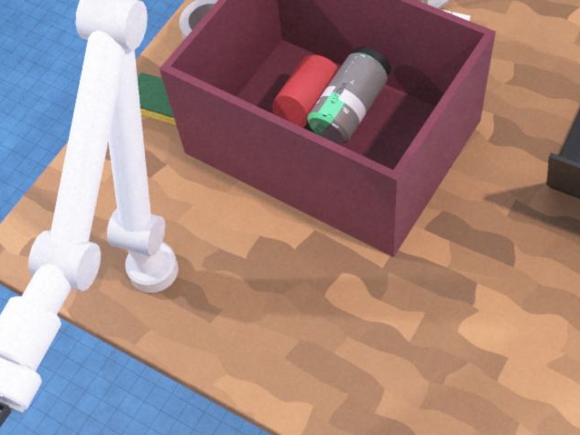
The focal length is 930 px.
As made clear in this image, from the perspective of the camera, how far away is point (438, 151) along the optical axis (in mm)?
1381

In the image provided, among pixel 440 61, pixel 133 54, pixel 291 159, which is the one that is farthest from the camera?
pixel 440 61

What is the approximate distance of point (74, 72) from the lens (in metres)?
2.776

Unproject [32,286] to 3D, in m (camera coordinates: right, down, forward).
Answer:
(-0.300, 0.081, 1.082)

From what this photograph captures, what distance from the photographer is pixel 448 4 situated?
5.537 ft

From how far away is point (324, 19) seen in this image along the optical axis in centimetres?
155.3

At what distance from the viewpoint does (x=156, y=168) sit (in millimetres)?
1553

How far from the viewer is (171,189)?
5.013 ft

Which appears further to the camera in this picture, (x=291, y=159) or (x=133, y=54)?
(x=291, y=159)

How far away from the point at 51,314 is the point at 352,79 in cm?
62.7

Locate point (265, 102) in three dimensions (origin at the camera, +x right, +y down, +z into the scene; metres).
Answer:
(-0.041, -0.198, 1.601)

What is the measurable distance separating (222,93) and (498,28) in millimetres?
584

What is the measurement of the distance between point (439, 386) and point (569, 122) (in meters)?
0.518

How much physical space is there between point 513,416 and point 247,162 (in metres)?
0.550

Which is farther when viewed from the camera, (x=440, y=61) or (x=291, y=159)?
(x=440, y=61)

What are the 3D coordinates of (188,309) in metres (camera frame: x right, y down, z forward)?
(-0.154, 0.140, 1.415)

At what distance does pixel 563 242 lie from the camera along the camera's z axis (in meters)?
1.424

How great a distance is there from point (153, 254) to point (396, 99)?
1.697ft

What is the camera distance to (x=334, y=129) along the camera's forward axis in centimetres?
143.4

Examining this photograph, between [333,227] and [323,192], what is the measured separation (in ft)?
0.305

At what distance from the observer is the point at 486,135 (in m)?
1.536

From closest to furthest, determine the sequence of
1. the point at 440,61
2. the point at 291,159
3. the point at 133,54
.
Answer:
the point at 133,54 → the point at 291,159 → the point at 440,61
